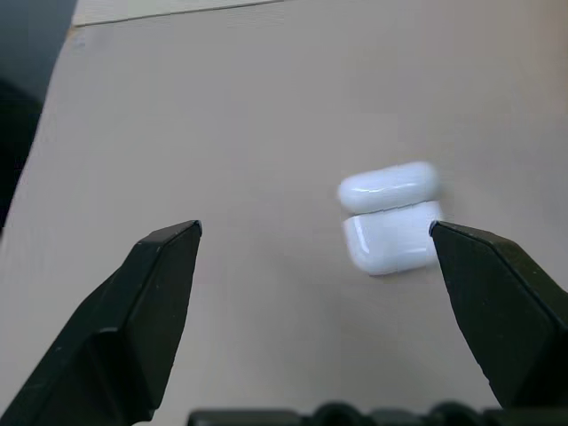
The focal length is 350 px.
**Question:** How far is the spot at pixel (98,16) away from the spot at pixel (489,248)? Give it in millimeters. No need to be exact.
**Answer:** 337

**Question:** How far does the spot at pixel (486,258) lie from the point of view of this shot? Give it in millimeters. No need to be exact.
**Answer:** 76

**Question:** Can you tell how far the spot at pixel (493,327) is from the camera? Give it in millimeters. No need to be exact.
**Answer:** 73

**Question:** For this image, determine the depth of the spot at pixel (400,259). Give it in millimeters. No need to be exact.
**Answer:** 161

